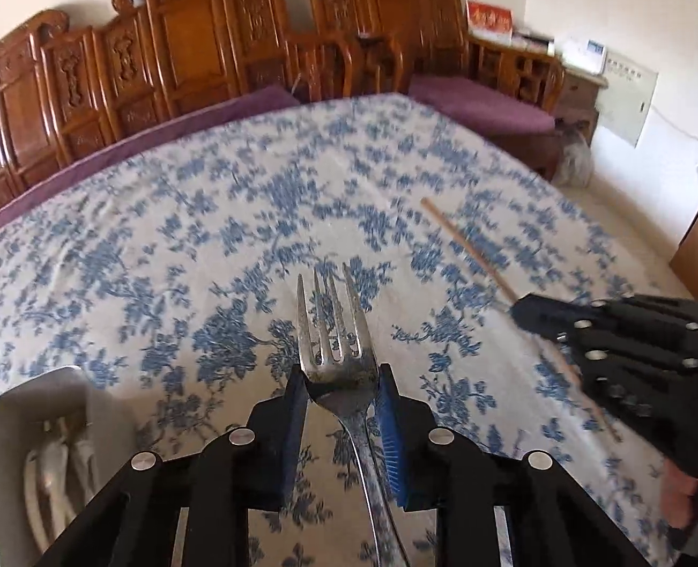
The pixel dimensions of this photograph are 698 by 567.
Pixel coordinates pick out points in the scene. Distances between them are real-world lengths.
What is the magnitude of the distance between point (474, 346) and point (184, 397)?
0.21 metres

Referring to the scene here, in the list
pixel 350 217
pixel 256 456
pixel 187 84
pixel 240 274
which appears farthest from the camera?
pixel 187 84

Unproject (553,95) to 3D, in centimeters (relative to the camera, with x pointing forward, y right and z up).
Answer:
(90.4, 76.2, 70.1)

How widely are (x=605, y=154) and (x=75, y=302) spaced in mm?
2009

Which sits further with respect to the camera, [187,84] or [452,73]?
[452,73]

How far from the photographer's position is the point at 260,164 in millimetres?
404

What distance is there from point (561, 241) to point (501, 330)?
0.511 feet

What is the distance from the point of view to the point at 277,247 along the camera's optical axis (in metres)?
0.29

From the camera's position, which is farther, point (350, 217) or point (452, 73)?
point (452, 73)

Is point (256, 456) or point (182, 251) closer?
point (256, 456)

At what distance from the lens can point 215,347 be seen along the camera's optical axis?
0.22 m

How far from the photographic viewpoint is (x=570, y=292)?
0.25 metres

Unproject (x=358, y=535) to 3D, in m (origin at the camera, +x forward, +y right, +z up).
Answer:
(0.141, 0.006, -0.136)

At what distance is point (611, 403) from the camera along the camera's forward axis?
91 mm

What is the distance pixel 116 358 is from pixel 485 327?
0.29 metres

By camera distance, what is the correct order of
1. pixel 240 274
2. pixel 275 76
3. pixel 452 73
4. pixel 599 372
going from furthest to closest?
pixel 452 73 → pixel 275 76 → pixel 240 274 → pixel 599 372

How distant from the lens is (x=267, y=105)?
888 mm

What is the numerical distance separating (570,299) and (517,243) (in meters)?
0.08

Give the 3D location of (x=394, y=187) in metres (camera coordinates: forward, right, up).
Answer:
(0.357, 0.051, 0.107)

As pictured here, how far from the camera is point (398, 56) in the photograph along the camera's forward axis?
2.065 feet

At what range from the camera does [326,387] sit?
0.12 meters

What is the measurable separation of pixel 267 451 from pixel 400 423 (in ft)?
0.12

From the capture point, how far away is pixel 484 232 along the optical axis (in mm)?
306
